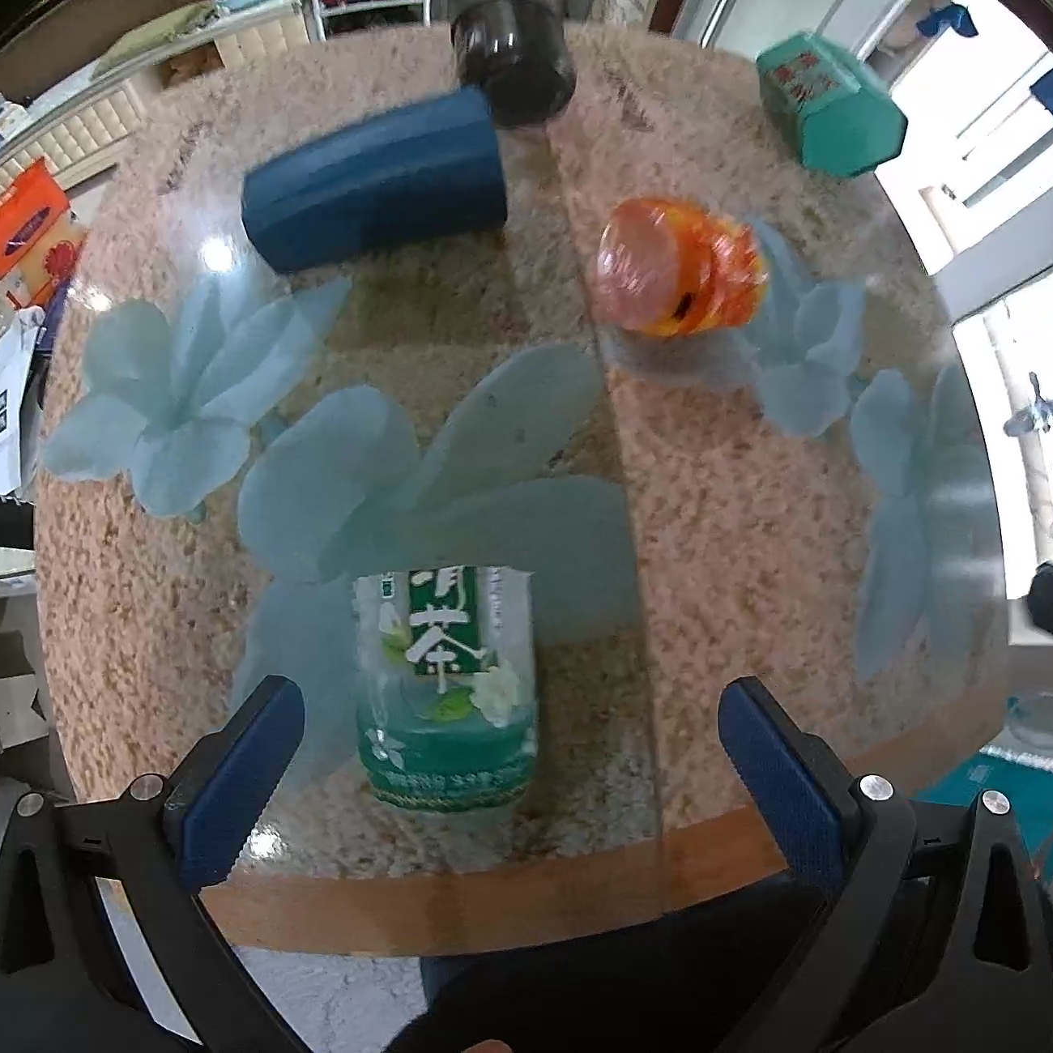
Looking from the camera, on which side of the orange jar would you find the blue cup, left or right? left
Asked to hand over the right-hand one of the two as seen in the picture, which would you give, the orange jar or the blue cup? the orange jar
